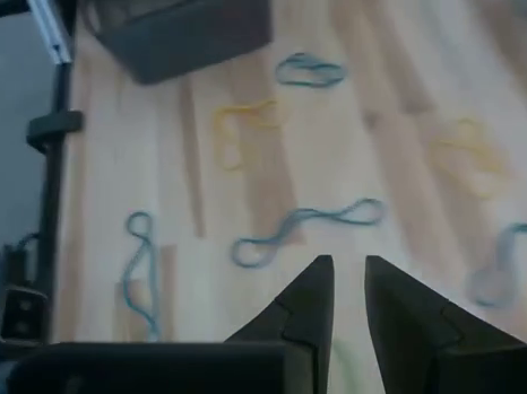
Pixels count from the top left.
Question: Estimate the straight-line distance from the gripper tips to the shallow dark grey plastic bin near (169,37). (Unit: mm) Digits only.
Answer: 368

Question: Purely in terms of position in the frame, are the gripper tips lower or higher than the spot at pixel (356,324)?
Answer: higher

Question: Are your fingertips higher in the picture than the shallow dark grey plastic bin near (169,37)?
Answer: no

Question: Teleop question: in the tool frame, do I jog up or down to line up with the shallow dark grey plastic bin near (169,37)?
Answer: up

